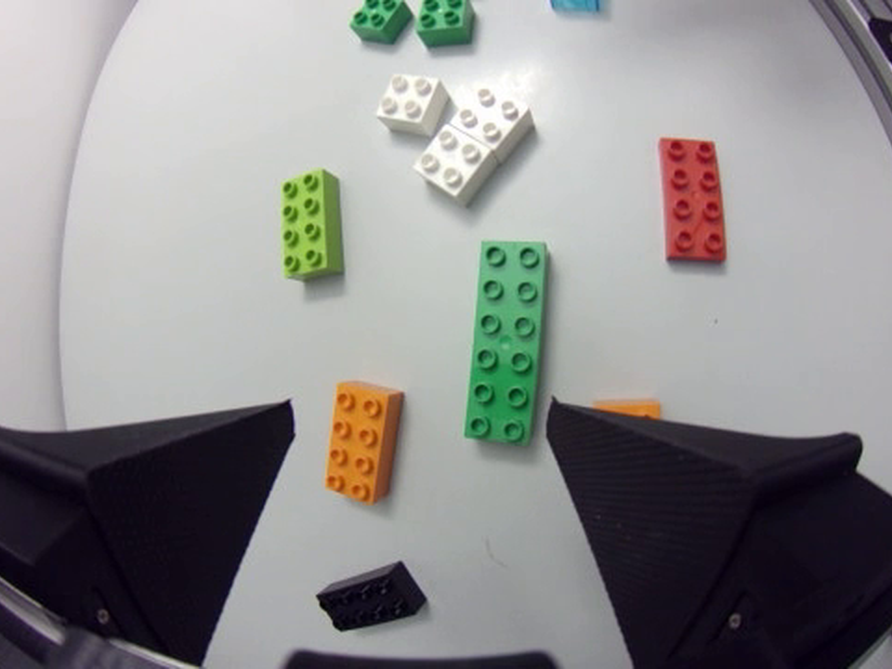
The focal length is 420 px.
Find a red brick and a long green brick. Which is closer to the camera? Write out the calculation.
Red brick: pixel (692, 197), depth ≈ 16.9 cm
Long green brick: pixel (510, 339), depth ≈ 19.0 cm
Depths: 16.9 < 19.0
Closer to the camera: red brick
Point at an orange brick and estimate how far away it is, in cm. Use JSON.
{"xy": [359, 441], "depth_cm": 21.1}
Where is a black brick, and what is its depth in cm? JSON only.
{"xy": [368, 595], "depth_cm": 20.2}
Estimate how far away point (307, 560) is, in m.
0.24
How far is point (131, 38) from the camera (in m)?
0.47
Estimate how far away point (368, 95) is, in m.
0.26
